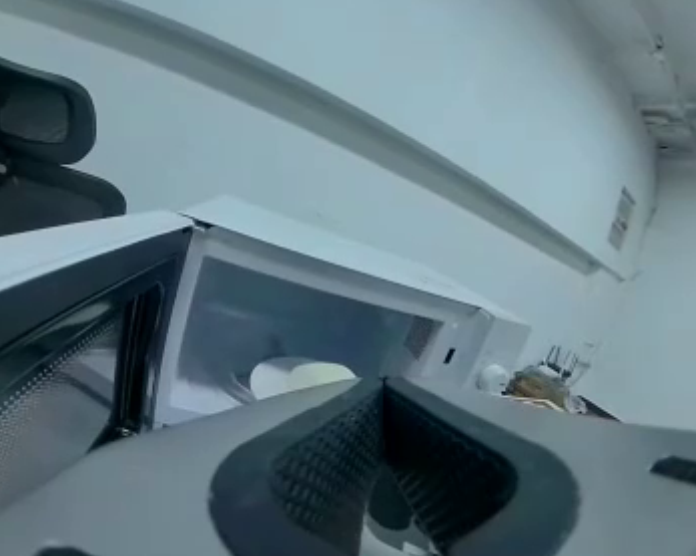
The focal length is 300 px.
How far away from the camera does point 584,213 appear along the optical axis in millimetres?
1818

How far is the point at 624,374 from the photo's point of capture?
2254 mm

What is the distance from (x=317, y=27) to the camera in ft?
3.161

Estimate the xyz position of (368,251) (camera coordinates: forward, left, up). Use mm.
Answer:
(482, -32, 41)

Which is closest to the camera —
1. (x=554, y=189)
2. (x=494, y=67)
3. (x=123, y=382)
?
(x=123, y=382)

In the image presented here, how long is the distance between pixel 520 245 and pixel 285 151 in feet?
5.166

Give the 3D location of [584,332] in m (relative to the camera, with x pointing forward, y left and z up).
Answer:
(2.395, -2.213, -0.589)

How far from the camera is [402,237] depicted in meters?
1.528

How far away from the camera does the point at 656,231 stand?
7.065 ft

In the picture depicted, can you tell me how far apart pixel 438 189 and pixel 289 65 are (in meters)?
0.949

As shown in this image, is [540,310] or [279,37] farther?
[540,310]

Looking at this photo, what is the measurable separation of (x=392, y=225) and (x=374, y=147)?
0.400 m

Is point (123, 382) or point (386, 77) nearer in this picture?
point (123, 382)

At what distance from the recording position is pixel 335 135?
126.6 centimetres

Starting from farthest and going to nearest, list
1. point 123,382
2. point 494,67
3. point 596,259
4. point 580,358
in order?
point 580,358 → point 596,259 → point 494,67 → point 123,382

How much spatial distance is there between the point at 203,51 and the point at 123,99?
0.386 m

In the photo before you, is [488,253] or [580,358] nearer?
[488,253]

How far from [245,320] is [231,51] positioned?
105.7 cm

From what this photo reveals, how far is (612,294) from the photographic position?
2.396 meters

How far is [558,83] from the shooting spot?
4.559 ft

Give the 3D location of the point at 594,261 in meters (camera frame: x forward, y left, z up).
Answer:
(2.095, -2.083, 0.073)

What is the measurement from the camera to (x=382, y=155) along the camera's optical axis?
1.358m

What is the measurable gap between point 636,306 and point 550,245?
60.84 inches
